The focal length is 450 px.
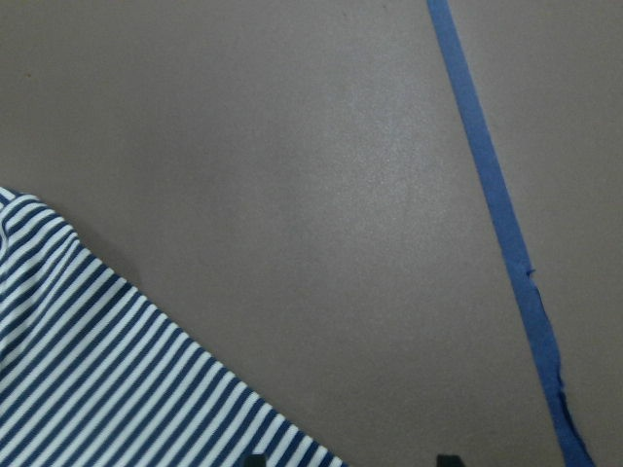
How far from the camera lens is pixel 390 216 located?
0.632ft

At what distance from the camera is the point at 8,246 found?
18.9cm

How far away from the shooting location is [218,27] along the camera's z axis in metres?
0.24

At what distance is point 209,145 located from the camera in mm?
212

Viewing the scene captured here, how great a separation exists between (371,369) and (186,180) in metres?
0.12

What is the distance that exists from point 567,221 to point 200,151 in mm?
164

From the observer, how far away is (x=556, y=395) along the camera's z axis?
0.16 meters

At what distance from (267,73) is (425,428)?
174 millimetres

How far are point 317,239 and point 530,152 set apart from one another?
10.1cm

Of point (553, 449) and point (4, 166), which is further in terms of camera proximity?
point (4, 166)

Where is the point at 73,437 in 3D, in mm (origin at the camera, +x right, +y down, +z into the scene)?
(-90, 77, 168)

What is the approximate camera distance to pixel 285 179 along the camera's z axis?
20.3 cm

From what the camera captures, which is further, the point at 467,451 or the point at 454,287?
the point at 454,287

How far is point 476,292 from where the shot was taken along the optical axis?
17.9 centimetres

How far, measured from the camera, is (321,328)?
179 mm

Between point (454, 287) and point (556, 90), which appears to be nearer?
point (454, 287)

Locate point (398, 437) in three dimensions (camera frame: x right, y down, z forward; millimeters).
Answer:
(31, 75, 163)

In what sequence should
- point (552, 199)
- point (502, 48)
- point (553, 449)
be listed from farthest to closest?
point (502, 48) → point (552, 199) → point (553, 449)

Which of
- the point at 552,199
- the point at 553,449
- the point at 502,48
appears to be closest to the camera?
the point at 553,449

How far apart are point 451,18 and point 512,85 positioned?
48 mm

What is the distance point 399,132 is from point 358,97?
0.03 metres

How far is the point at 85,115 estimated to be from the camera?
8.82 inches

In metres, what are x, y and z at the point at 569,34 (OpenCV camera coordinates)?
(0.125, -0.096, 0.217)
